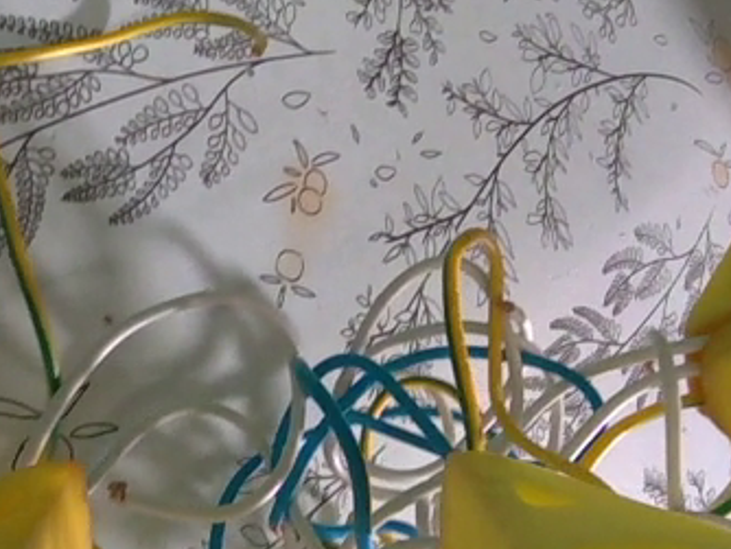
Measure pixel 285,390 to pixel 554,270, straight line. Answer in millimeters. Answer in a sentence.
Answer:
A straight line from pixel 285,390 to pixel 554,270 would be 79mm long.
Find out if pixel 230,108 is farther than 200mm from the camera
Answer:
No
Tell me the distance from the viewpoint to pixel 285,390. Answer in millimeters. Answer in a sentence.
Answer:
Seen from the camera, pixel 285,390 lies at a depth of 141mm.
Straight-line distance, pixel 3,219 to pixel 204,274 in millimeters? Answer in a sentence.
Answer:
distance from pixel 3,219 to pixel 204,274 is roughly 33mm
Camera-to-pixel 204,274 range in millimeters? Answer in a sentence.
Answer:
Looking through the camera, pixel 204,274 is about 134mm away.
Which of pixel 515,184 and pixel 3,219 is the camera farther from? Answer in a sentence.
Answer:
In terms of distance to the camera, between pixel 515,184 and pixel 3,219 the larger belongs to pixel 515,184.
i need the depth for pixel 554,270
Answer in millimeters. Answer in a sentence.
Answer:
The distance from the camera to pixel 554,270 is 195mm.
Along the viewing direction, how far away is pixel 200,158 in millimeters? Answer in a sentence.
Answer:
Relative to the camera, pixel 200,158 sits at a depth of 136mm.
